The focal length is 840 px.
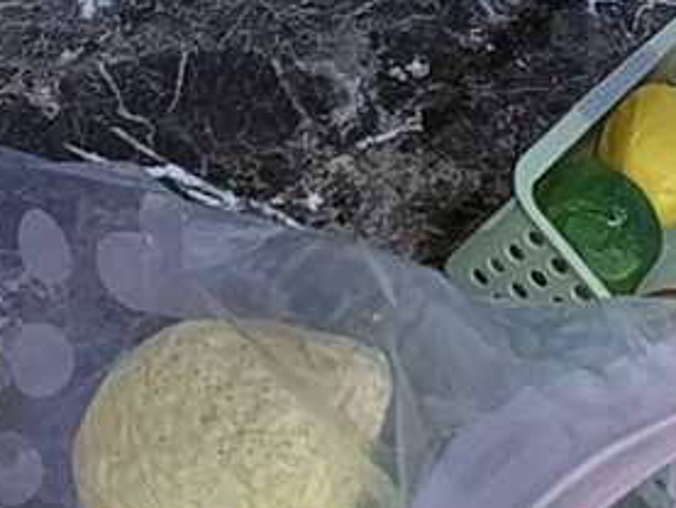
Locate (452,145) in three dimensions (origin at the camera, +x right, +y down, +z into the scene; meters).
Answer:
(0.060, -0.056, 0.430)

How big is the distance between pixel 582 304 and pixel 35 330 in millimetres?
213

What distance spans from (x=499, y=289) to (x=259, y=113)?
0.451ft

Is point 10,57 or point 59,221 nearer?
point 59,221

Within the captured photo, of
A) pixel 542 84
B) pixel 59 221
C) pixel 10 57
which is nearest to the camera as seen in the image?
pixel 59 221

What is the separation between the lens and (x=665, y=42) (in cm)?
40.7

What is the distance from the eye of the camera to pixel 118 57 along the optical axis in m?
0.370

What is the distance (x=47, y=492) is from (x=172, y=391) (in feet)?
0.252

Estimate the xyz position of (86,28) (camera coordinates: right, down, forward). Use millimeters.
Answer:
(-118, -102, 368)

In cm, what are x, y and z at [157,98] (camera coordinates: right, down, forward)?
(-8.3, -6.9, 37.1)

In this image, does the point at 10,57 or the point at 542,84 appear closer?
the point at 10,57

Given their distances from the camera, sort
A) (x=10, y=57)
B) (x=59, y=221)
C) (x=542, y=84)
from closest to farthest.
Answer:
1. (x=59, y=221)
2. (x=10, y=57)
3. (x=542, y=84)

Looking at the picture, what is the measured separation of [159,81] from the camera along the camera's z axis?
375 millimetres

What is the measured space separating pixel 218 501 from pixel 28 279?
0.436ft

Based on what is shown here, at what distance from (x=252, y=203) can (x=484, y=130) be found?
0.144m

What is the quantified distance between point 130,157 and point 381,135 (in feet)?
0.419

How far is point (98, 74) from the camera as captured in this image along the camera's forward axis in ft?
1.188

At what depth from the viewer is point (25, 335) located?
0.293 m

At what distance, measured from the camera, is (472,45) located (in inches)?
18.30

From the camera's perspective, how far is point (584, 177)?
0.384 meters

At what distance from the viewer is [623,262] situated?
0.373 meters

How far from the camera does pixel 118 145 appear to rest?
1.161 feet
